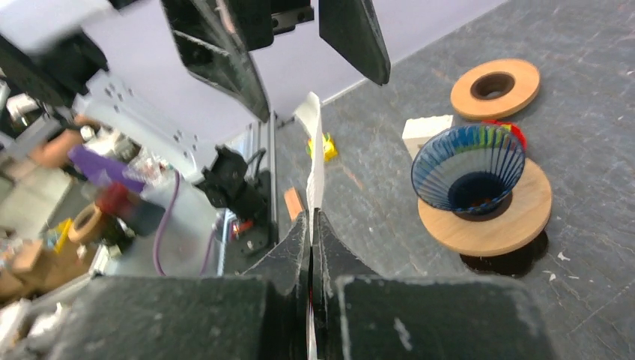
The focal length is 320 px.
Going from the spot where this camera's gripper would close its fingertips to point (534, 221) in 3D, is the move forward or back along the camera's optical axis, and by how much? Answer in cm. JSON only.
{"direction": "forward", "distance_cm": 13.0}

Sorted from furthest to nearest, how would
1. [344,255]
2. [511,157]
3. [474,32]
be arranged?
[474,32] > [511,157] > [344,255]

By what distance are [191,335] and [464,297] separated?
2.7 cm

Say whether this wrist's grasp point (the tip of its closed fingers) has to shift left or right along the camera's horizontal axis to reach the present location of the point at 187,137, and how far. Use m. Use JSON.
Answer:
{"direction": "left", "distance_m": 0.195}

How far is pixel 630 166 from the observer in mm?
353

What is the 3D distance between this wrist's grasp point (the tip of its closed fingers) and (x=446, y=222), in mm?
216

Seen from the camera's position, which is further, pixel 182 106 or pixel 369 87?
pixel 182 106

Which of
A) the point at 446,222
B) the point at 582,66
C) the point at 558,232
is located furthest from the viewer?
the point at 582,66

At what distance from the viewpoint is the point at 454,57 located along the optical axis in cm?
61.2

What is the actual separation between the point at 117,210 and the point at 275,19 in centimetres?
73.0

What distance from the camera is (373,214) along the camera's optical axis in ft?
1.610

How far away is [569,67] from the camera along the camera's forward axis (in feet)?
1.533

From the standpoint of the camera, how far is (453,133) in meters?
0.318

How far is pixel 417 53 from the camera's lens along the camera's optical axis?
2.231ft

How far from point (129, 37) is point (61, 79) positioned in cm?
35.1

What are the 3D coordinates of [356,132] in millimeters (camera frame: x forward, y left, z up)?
(627, -79, 94)

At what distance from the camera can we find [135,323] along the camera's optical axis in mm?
31

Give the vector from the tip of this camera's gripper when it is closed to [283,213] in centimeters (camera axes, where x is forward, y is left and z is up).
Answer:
(44.7, 5.8, -4.2)

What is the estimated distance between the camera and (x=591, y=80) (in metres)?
0.438

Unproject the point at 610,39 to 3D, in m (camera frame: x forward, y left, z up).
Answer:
(0.462, -0.423, 0.203)

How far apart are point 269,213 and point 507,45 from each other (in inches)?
20.30

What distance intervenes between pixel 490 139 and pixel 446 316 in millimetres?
314

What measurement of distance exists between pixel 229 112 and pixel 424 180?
0.634 m

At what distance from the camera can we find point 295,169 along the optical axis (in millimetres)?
656

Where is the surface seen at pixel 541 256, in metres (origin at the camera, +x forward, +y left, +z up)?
(0.345, -0.242, -0.081)

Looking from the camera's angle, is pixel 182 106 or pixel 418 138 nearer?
pixel 418 138

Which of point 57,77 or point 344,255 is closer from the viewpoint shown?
point 344,255
